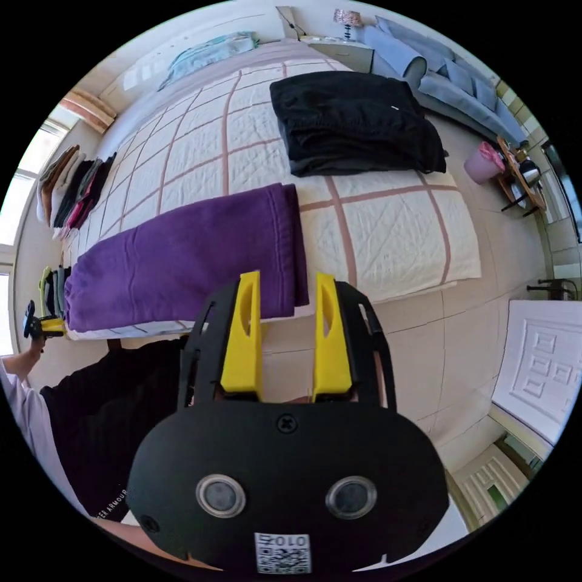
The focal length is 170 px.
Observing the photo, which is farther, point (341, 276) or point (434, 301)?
point (434, 301)

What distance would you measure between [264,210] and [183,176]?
0.26 m

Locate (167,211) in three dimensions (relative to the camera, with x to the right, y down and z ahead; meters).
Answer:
(-0.245, -0.166, 0.256)

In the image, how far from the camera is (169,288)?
10.54 inches

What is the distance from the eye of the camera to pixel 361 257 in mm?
239

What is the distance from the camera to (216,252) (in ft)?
0.81

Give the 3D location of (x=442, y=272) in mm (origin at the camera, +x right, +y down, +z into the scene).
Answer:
(274, -44, 236)

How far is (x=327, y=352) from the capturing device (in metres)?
0.07

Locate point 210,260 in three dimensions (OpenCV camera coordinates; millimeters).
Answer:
(-130, -57, 250)

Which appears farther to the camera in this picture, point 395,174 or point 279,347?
point 279,347

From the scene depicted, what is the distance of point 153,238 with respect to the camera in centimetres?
25.6

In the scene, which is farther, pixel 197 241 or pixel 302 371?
pixel 302 371

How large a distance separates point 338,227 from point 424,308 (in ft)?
3.04

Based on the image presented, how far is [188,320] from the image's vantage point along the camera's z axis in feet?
0.93

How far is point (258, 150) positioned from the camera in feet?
0.87

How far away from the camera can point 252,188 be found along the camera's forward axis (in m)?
0.26

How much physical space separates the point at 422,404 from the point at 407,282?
3.874 feet

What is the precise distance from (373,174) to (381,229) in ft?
0.36

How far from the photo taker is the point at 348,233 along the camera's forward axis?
0.24 metres

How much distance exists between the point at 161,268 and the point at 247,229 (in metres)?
0.19

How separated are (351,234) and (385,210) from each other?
76mm
